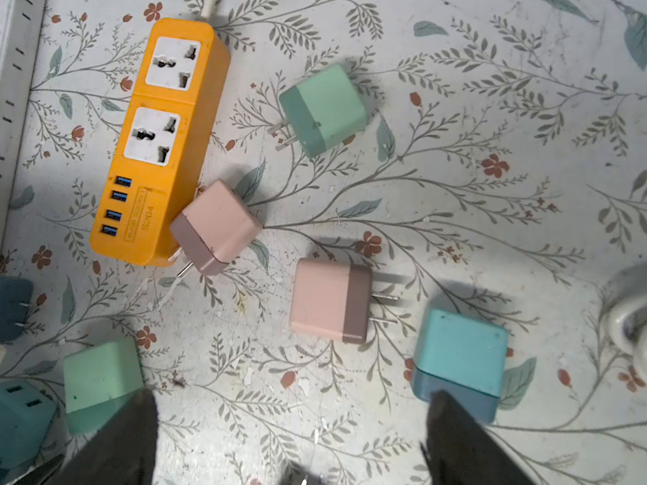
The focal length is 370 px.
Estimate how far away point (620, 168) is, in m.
0.219
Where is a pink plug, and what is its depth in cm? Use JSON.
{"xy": [330, 299], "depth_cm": 21.1}
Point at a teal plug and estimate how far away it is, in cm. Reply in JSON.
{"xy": [460, 357], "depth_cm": 19.4}
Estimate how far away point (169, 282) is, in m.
0.260
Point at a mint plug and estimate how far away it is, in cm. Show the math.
Pixel: (324, 107)
Opposite edges: (297, 84), (332, 148)
Apparent size = √((332 − 297)² + (148 − 84)²) = 73 px
Actual size ≈ 4.4 cm
Distance from the camera = focal length × actual size / apparent size = 370 × 4.4 / 73 = 22.3 cm
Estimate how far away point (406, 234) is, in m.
0.236
